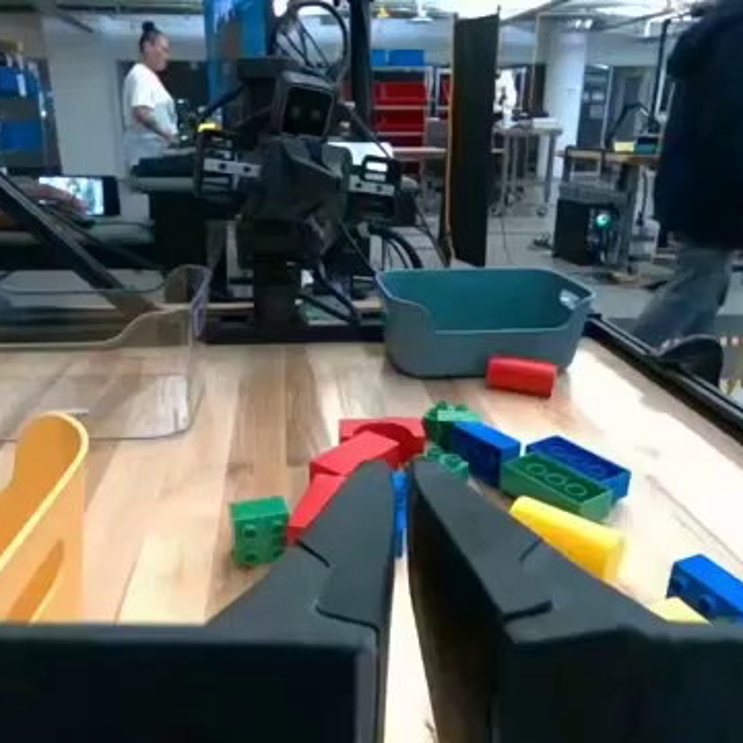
If a right-to-left scan line sweeps across the photo, does it pass the gripper after or before the yellow block at (589, 543)?
after

Which half of the picture (right or left) would you mask so that the blue block at (556, 446) stays visible?
left

